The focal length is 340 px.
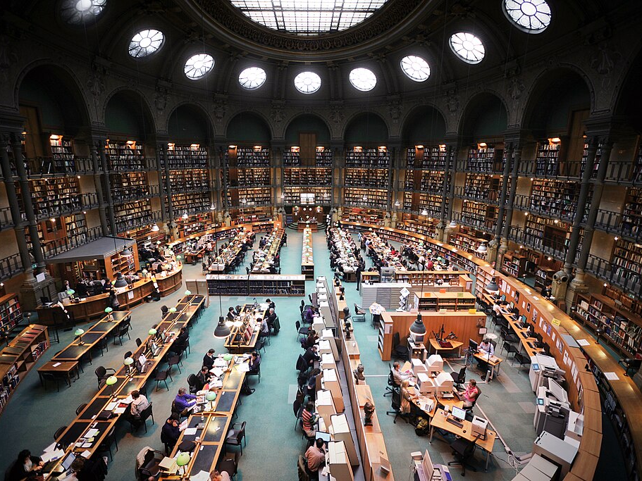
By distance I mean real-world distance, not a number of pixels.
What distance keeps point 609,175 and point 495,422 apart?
9.93 m

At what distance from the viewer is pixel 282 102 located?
25655 mm

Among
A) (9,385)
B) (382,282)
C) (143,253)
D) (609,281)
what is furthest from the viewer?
(143,253)

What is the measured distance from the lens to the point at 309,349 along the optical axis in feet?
31.4

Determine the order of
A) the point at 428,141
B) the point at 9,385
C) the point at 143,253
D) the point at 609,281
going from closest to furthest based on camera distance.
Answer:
the point at 9,385 → the point at 609,281 → the point at 143,253 → the point at 428,141

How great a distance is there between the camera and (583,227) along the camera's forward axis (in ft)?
41.4

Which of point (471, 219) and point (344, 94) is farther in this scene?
point (344, 94)

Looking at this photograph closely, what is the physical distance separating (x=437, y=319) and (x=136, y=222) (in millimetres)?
17230

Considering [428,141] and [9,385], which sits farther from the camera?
[428,141]

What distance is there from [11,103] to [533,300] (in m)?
19.2

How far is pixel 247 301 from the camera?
568 inches

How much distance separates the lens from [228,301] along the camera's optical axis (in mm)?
14381

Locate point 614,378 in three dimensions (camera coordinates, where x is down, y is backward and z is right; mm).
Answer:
(3444, -8575, 7295)

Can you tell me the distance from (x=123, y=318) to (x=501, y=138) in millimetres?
19554

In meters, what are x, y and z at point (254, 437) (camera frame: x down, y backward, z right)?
(4.43, -7.51, -1.49)

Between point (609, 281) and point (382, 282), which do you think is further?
point (382, 282)

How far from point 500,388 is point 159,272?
14.0m

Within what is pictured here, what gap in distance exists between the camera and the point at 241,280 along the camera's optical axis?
14.8 metres

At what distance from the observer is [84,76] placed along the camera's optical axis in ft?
49.6

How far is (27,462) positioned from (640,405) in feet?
41.1

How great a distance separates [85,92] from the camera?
1530 centimetres

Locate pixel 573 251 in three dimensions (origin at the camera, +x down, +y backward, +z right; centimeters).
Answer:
(43, -1293, 949)

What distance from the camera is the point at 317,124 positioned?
91.0 feet
